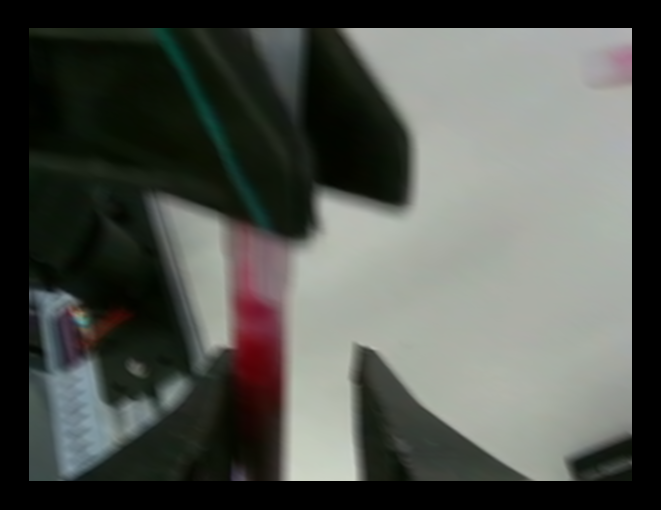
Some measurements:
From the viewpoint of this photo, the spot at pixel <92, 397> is 50 cm away.
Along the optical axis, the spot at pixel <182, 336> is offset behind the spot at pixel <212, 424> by 38 cm.
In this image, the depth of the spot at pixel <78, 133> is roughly 12 cm.
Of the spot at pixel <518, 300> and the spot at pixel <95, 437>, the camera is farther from the spot at pixel <95, 437>.
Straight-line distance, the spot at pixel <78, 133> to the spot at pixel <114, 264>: 39 cm.
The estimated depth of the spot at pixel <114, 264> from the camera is 49 cm.
